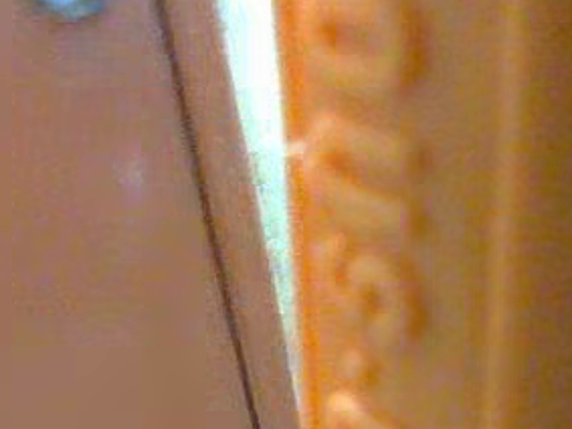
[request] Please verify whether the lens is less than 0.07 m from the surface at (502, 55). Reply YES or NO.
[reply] YES.
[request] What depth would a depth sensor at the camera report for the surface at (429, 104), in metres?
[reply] 0.049
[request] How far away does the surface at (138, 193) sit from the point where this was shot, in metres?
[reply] 0.621
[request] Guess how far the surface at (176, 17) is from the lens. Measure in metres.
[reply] 0.600
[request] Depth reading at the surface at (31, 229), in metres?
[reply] 0.609
